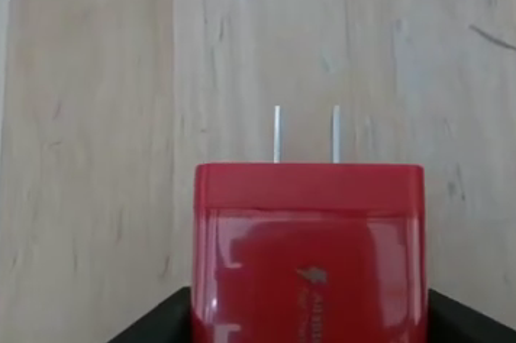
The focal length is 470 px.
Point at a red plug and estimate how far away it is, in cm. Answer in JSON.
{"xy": [310, 300], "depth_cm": 8.6}
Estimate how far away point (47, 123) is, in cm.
11.3
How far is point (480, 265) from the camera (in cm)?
10.4
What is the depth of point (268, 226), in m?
0.09
